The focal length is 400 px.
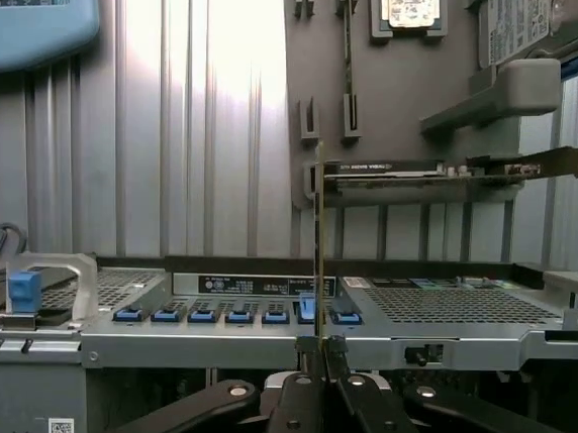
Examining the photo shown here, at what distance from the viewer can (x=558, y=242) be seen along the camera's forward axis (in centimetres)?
37.0

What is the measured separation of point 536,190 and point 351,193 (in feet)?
0.58

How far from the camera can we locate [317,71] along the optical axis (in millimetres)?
347

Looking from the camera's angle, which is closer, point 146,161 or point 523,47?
point 523,47

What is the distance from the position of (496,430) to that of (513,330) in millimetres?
155

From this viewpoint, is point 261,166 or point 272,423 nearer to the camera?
point 272,423

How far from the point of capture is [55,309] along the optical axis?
0.23 m

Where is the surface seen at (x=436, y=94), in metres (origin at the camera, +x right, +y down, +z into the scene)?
(0.130, -0.108, 0.351)

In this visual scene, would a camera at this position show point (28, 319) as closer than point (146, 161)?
Yes

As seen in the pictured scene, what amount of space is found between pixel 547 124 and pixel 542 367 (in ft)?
0.73

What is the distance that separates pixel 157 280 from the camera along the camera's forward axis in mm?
315

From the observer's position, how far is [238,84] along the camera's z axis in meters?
0.35

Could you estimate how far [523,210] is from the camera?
36.8 cm

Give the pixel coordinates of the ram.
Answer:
[319,251]

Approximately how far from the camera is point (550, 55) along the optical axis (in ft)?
0.84

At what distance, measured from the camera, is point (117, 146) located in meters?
0.35

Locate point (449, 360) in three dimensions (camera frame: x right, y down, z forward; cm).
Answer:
(8.2, 7.4, 20.1)

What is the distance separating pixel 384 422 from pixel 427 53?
340 mm
